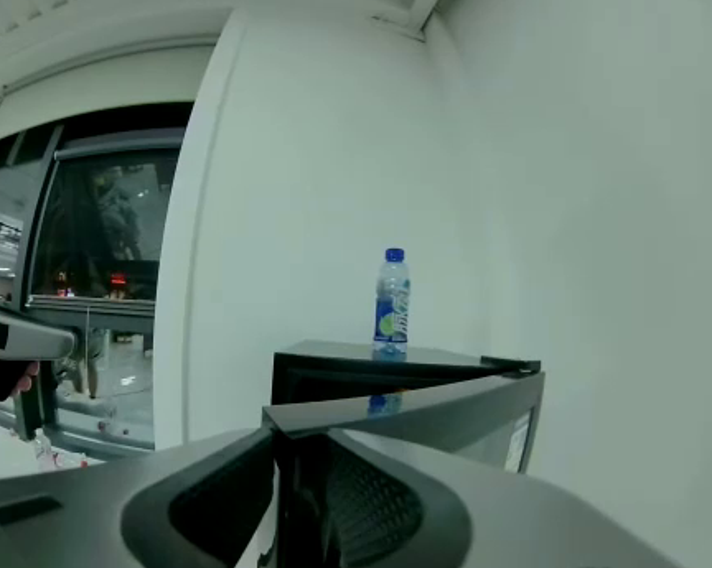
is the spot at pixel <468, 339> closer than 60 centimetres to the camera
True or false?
false

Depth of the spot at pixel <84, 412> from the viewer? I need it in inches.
24.8 inches

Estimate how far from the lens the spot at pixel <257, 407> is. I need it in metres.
0.619 metres

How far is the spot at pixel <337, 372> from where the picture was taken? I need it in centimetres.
32.7 centimetres

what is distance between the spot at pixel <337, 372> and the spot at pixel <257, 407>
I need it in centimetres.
44.7 centimetres

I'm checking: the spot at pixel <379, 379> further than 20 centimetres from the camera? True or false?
true

